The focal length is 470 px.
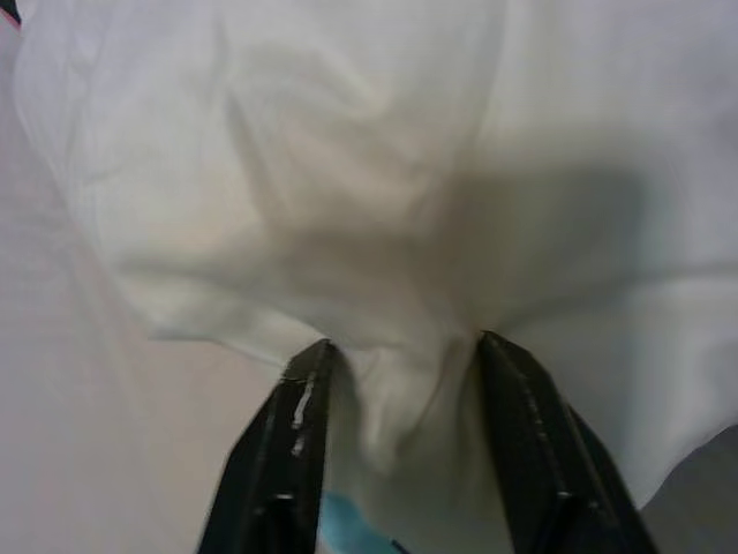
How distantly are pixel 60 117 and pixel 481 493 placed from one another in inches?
5.91

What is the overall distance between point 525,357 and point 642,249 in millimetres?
36

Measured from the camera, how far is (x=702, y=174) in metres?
0.09

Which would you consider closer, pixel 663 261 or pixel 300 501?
pixel 300 501

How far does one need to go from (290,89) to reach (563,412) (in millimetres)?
77

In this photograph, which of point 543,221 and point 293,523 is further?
point 543,221

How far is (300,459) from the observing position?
0.242 feet

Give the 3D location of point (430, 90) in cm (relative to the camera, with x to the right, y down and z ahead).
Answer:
(1.1, -3.5, 8.8)

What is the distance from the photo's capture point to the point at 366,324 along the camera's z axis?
9.6 centimetres

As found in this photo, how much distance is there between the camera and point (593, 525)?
65mm

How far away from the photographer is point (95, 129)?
0.380ft

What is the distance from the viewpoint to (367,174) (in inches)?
3.52

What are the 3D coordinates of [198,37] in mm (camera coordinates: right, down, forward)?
(-37, -50, 98)

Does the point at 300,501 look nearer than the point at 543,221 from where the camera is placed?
Yes

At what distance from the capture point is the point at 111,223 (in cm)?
11.0

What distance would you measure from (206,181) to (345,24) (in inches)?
1.61

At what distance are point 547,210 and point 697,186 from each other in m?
0.03

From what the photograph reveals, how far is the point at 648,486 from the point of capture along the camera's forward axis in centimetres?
10.7

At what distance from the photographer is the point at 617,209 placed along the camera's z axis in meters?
0.10

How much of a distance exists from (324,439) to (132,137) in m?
0.08

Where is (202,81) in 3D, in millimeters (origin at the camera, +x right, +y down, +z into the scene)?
(-36, -41, 98)
